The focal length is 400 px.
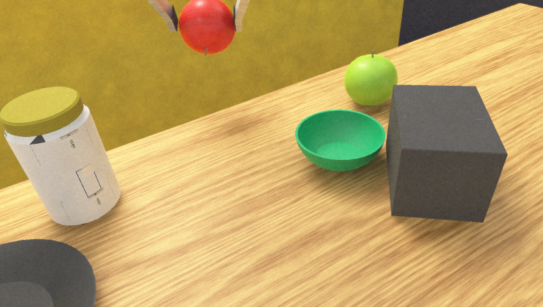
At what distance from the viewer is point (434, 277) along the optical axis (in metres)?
0.35

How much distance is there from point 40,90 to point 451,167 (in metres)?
0.40

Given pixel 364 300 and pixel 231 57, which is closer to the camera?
pixel 364 300

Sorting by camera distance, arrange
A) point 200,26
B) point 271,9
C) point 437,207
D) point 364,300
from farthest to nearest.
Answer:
point 271,9 → point 200,26 → point 437,207 → point 364,300

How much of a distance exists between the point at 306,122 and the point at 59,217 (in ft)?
0.96

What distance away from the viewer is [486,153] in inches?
13.60

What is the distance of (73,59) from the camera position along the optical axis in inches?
30.52

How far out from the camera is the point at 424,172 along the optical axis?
1.210 ft

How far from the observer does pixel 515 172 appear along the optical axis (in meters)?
0.45

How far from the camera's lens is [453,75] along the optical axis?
2.091ft

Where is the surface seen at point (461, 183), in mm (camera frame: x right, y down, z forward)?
(174, 28, 369)

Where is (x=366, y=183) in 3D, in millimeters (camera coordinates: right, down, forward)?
(107, 33, 451)

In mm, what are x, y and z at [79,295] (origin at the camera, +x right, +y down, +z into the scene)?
(-165, 121, 344)

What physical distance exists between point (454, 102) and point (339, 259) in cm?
20.0

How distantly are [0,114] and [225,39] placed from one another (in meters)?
0.27

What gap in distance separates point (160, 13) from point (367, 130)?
29.2 cm

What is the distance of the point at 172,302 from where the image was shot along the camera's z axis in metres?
0.35

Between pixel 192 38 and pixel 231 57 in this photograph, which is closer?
pixel 192 38

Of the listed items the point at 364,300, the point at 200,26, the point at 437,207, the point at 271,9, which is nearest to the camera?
the point at 364,300

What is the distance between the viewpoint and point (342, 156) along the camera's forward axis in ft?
1.60

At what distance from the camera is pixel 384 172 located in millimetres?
464

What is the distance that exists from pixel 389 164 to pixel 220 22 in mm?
272
